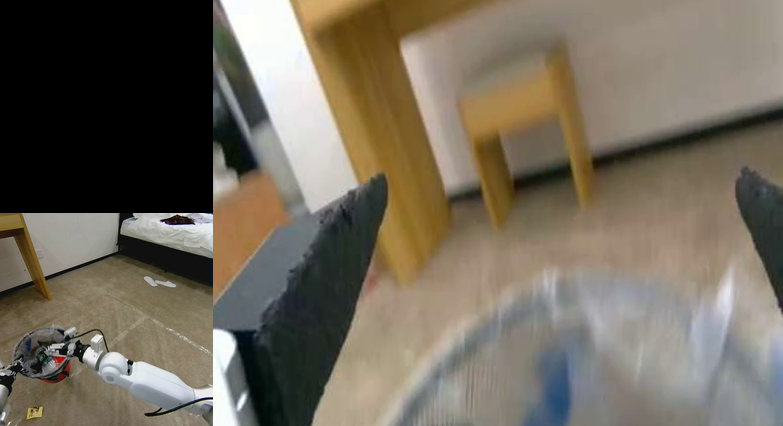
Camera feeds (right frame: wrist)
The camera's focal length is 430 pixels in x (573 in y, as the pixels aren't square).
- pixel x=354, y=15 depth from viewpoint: 1.34 m.
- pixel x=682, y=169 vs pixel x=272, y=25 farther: Pixel x=272, y=25.
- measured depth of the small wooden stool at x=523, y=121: 1.38 m.
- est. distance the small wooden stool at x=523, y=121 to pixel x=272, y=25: 1.24 m.
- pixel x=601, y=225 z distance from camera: 1.29 m.
